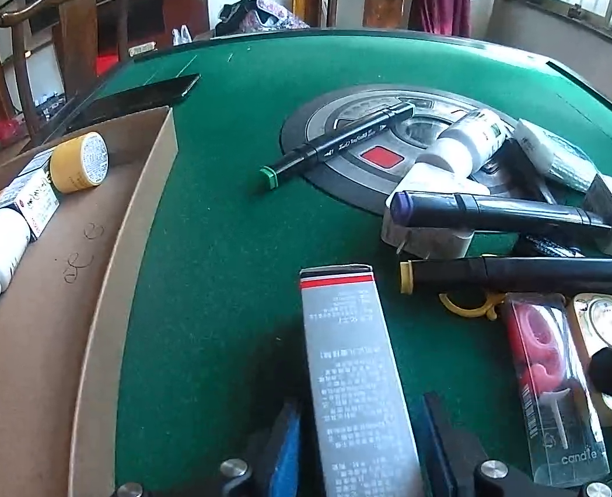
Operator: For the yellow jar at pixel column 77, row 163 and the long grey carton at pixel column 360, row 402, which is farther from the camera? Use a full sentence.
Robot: Between the yellow jar at pixel column 77, row 163 and the long grey carton at pixel column 360, row 402, the greater distance from the camera belongs to the yellow jar.
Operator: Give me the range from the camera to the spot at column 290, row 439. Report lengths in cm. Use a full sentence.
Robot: The spot at column 290, row 439 sits 9.0cm from the camera.
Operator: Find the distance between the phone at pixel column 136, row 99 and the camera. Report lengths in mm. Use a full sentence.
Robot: Seen from the camera, the phone at pixel column 136, row 99 lies at a depth of 349mm.
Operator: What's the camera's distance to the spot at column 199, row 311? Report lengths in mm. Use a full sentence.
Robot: From the lens, the spot at column 199, row 311 is about 156mm away.
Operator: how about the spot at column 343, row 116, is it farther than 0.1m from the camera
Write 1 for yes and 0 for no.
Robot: 1
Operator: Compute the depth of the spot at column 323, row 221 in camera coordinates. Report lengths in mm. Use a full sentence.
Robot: The spot at column 323, row 221 is at a depth of 193mm.
